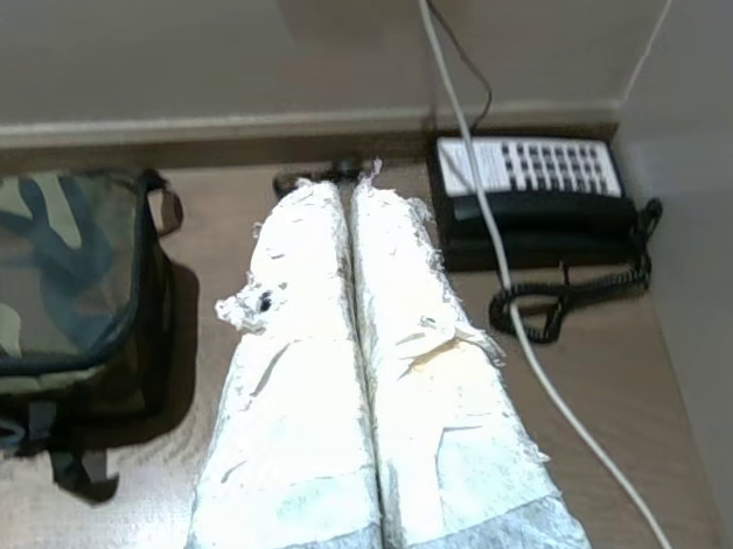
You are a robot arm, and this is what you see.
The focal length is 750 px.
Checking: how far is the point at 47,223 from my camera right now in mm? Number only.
654
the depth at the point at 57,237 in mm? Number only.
649
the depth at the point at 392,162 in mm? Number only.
929
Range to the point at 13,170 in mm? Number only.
886
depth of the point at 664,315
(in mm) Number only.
823
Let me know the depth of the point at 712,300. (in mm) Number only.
729
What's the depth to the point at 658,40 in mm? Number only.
805
